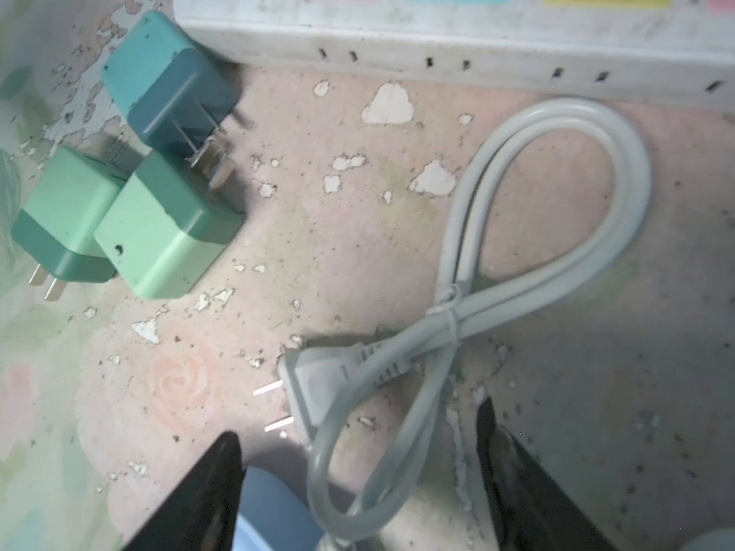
<question>Suppose the teal cube adapter were carried across to the other side of the gripper. Would the gripper then be to the left of it, as the camera sees it?</question>
<answer>yes</answer>
<question>For someone facing the camera, would it be right to tell them the white two-pin plug is on their left compared to the teal cube adapter?</question>
<answer>yes</answer>
<question>If the photo is trimmed a little at a time from the top, which of the teal cube adapter or the white two-pin plug gets cut off first?</question>
<answer>the teal cube adapter</answer>
